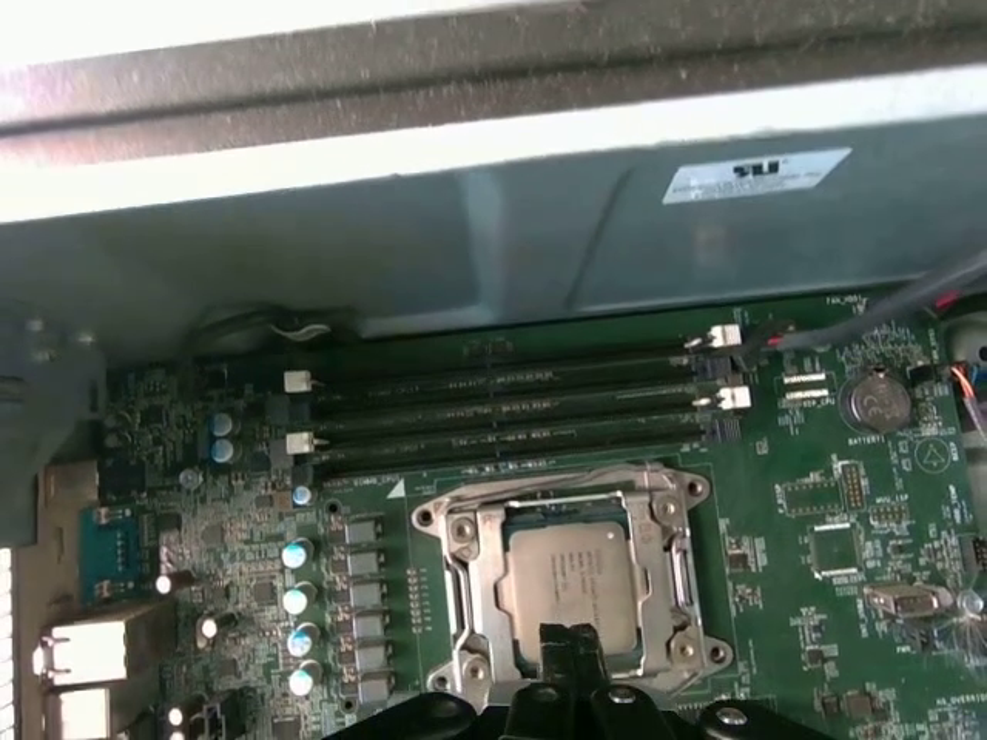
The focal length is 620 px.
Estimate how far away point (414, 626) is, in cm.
20.9
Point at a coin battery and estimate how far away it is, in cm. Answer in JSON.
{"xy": [873, 406], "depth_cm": 20.9}
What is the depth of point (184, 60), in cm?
7.1
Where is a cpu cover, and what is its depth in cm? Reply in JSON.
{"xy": [468, 574], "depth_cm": 20.7}
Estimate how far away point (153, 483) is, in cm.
21.7
